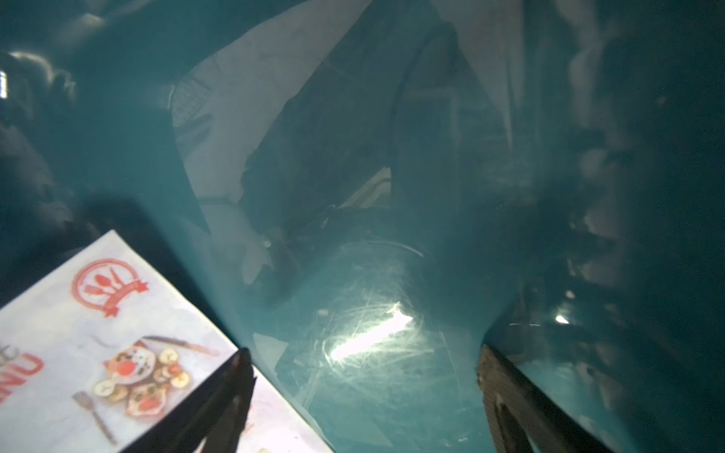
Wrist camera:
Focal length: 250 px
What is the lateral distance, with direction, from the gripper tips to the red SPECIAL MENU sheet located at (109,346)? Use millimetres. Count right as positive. -98
